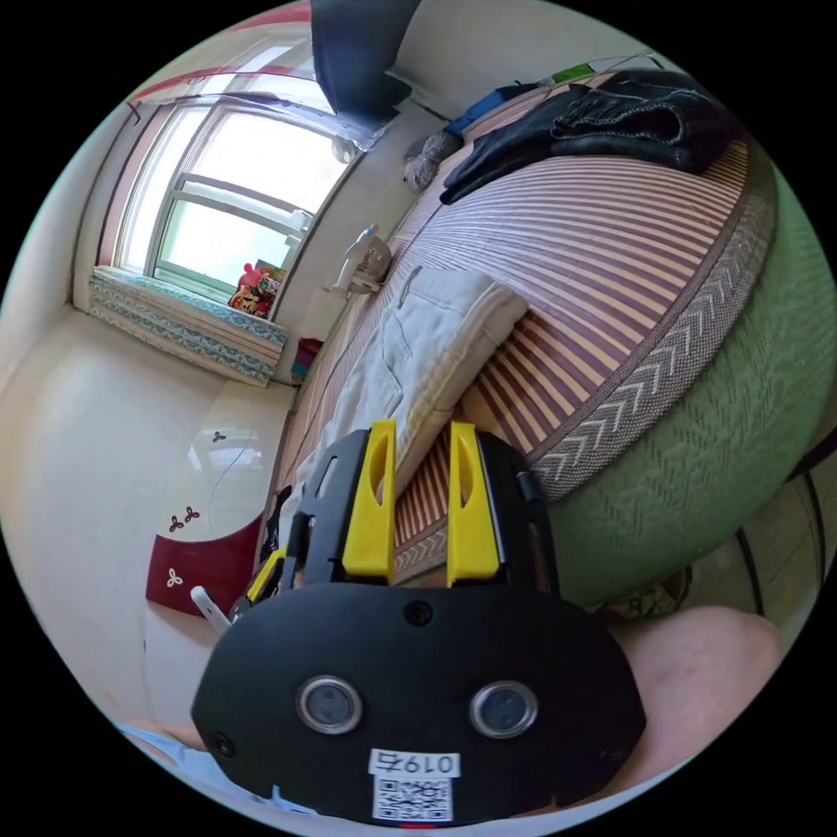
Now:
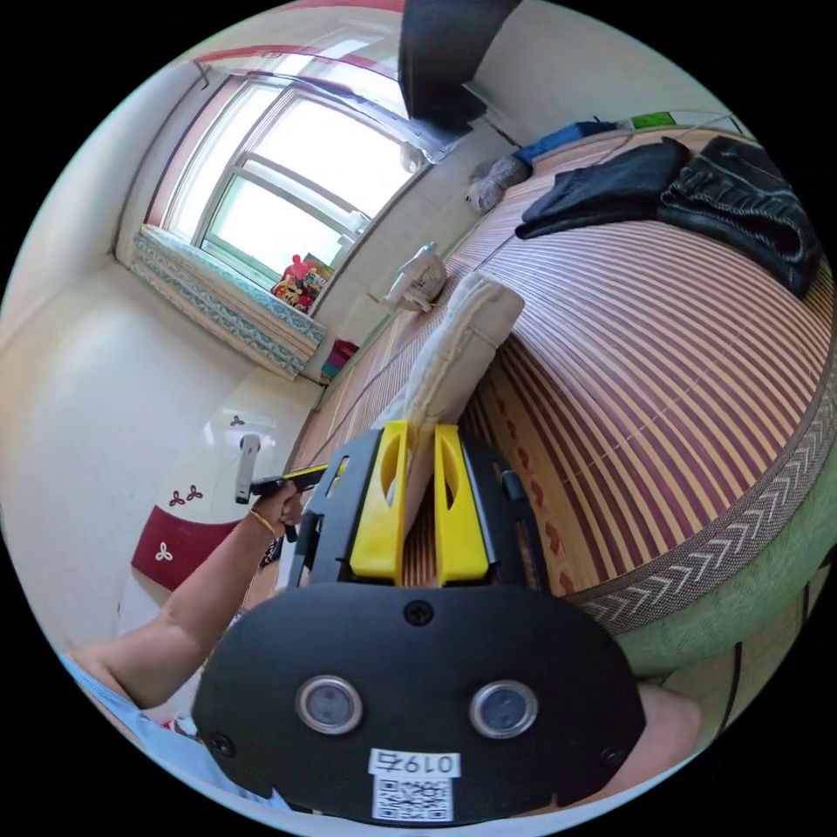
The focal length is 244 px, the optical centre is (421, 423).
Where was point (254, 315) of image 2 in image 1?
[216, 330]
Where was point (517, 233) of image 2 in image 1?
[442, 200]
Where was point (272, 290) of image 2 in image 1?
[229, 303]
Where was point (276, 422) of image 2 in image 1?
[257, 432]
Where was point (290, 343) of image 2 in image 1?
[256, 351]
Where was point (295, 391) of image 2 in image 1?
[269, 397]
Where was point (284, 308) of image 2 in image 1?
[244, 318]
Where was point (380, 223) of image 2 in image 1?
[323, 217]
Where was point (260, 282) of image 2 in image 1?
[216, 297]
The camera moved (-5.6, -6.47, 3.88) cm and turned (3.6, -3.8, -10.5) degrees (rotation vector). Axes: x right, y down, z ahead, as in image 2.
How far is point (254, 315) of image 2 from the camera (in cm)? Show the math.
Same point in image 1: (216, 330)
Lens distortion: too large to triangulate
Depth by eye ≈ 197.9 cm
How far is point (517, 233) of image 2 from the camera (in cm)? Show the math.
Same point in image 1: (442, 200)
Lens distortion: too large to triangulate
Depth by eye ≈ 54.7 cm
